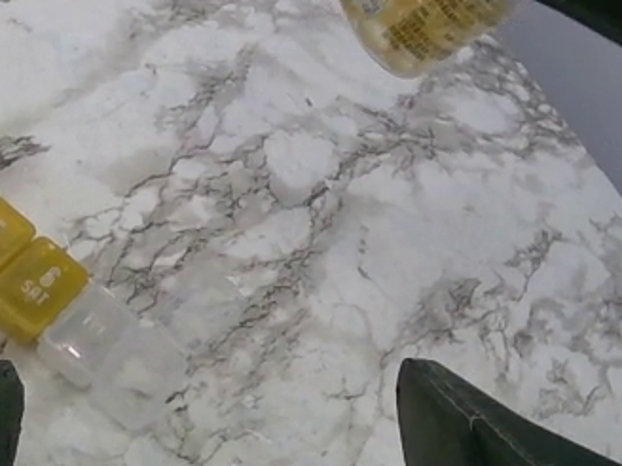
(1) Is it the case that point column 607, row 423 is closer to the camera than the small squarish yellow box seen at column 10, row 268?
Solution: No
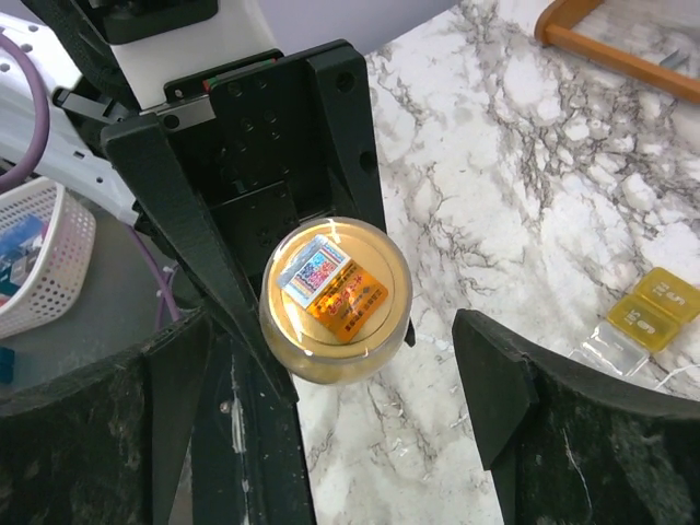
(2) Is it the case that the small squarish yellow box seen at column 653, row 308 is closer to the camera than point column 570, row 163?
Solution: Yes
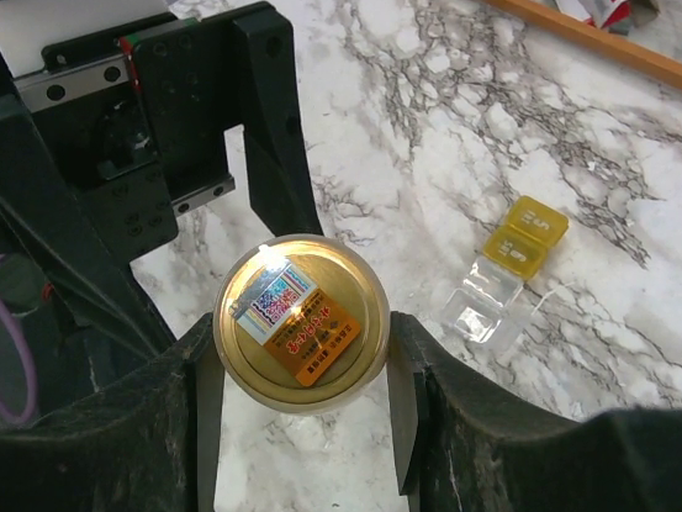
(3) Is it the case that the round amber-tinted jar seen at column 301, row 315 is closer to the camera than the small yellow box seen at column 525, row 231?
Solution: Yes
